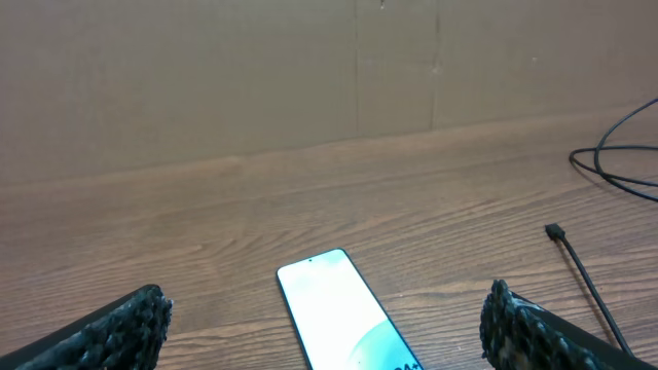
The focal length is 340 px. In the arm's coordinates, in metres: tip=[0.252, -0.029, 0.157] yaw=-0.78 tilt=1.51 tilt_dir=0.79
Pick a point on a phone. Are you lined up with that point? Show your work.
Phone: pixel (351, 338)
Spot straight below the gripper: below the image
Error right in the image: about 0.008 m
Error up in the image: about 0.104 m
Image right, in the arm's axes = (cos(yaw), sin(yaw)) = (cos(-0.78), sin(-0.78)) = (0.711, -0.703)
Image up, in the arm's axes = (-sin(yaw), cos(yaw)) = (0.703, 0.711)
Move = error right * image right + error up * image up = 0.008 * (0.711, -0.703) + 0.104 * (0.703, 0.711) = (0.079, 0.068) m
Target = tip + move = (0.252, -0.029) + (0.079, 0.068) = (0.331, 0.039) m
Distance to move = sqrt(0.079^2 + 0.068^2) = 0.104 m
Lined up (within 0.02 m)? 0.104 >= 0.02, so no
